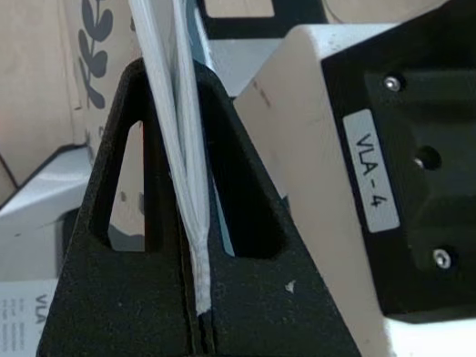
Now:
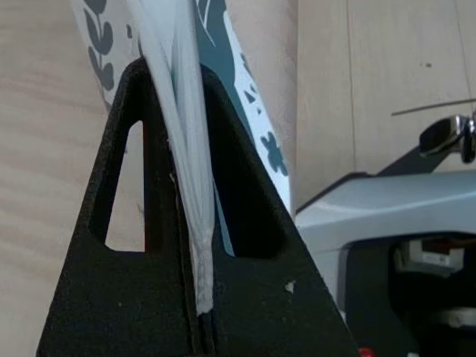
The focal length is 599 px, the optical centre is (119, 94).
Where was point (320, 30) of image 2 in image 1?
out of view
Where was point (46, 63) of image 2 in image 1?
out of view
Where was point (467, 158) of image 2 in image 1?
hidden
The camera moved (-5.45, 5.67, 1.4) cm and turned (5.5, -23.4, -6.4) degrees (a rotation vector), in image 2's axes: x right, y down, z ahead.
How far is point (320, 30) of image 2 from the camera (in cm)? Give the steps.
Match in image 1: out of view, so can't triangulate
Depth ~ 111.6 cm
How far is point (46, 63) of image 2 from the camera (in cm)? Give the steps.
Match in image 1: out of view, so can't triangulate
Depth ~ 26.8 cm
